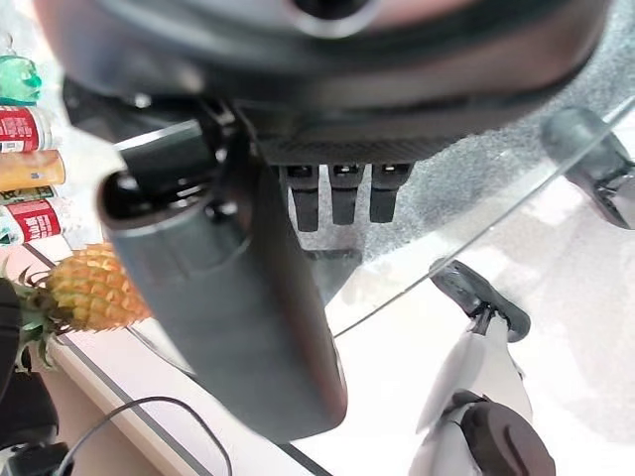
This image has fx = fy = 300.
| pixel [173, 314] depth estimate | 6 centimeters |
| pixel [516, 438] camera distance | 26 centimeters |
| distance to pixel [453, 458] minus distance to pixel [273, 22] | 20 centimeters |
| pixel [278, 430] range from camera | 9 centimeters |
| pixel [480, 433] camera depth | 25 centimeters |
